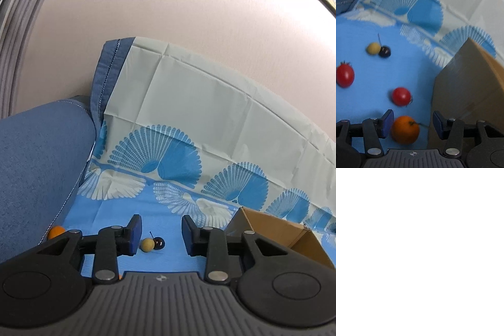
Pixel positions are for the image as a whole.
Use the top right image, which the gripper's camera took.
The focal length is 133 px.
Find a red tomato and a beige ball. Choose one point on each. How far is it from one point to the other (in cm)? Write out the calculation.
Red tomato: at (401, 96), depth ≈ 20.4 cm
Beige ball: at (373, 48), depth ≈ 25.6 cm
Gap across the image ≈ 11.0 cm
Depth gap = 25.6 − 20.4 = 5.2 cm
Distance = √(gap across the image² + depth gap²) = √(11.0² + 5.2²) = 12.2 cm
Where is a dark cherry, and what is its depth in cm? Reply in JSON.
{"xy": [385, 51], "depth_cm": 26.9}
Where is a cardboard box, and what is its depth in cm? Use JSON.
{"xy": [477, 90], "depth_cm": 15.1}
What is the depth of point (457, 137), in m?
0.069
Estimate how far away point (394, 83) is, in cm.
24.0
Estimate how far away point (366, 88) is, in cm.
19.9
